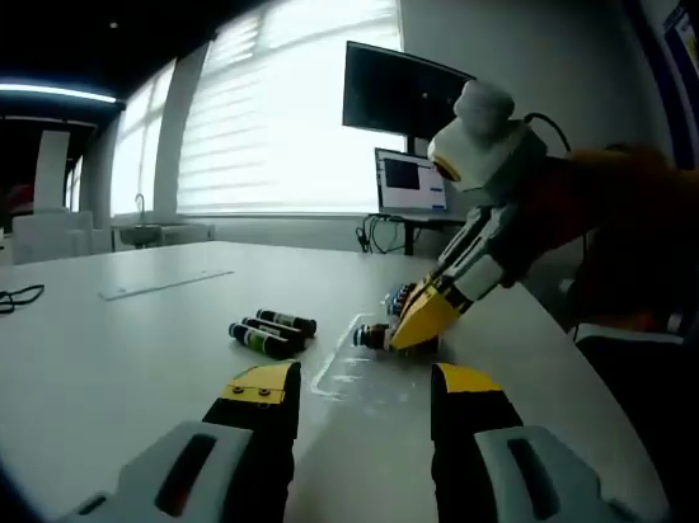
Q: depth from camera for the surface at column 247, row 353
(Unit: cm) Leave out the unit.
A: 23.2
Q: what's the real distance the surface at column 432, row 48 to the surface at column 135, row 304
(Unit: cm) Leave out the unit.
A: 178.7
Q: How far do you reckon the surface at column 524, row 345 is from the surface at column 263, row 316 in cm? Leave out the unit.
A: 28.0
